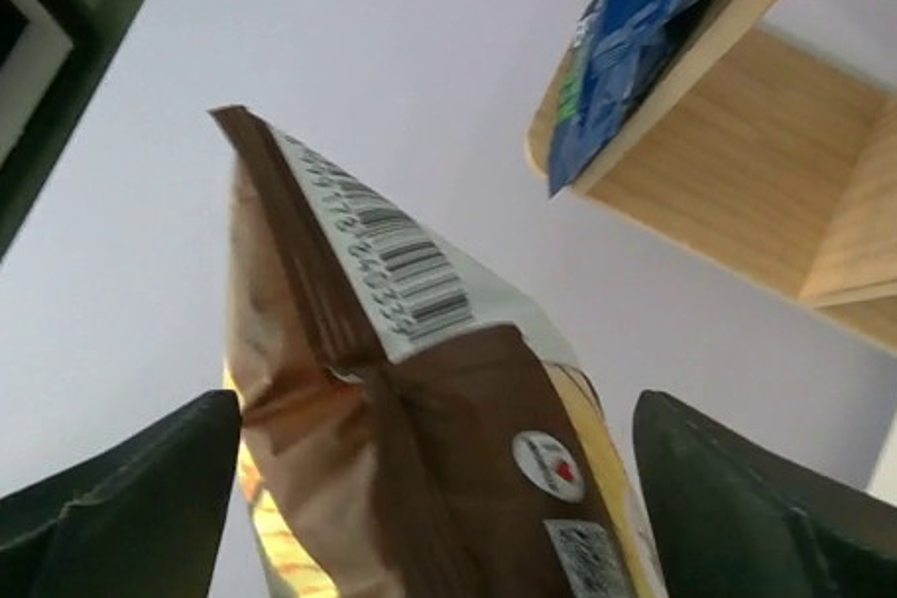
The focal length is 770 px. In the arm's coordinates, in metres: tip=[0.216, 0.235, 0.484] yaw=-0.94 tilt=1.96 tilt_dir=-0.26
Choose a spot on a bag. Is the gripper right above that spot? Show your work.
Bag: at (449, 520)
Spot straight below the gripper: (433, 411)
Error right in the picture ≈ -0.013 m, ignoring height (the point only appears right of the landing spot because of the viewpoint)
Error up in the picture ≈ -0.020 m
Picture right, in the arm's axes = (cos(yaw), sin(yaw)) = (cos(-0.94), sin(-0.94)) = (0.590, -0.808)
Picture up, in the arm's axes = (-sin(yaw), cos(yaw)) = (0.808, 0.590)
Move = error right × picture right + error up × picture up = -0.013 × (0.590, -0.808) + (-0.020) × (0.808, 0.590) = (-0.024, -0.001) m
Target = tip + move = (0.216, 0.235) + (-0.024, -0.001) = (0.192, 0.234) m
Distance to move = √((-0.024)² + (-0.001)²) = 0.024 m
Lined up (within 0.02 m)? 0.024 ≥ 0.02, so no
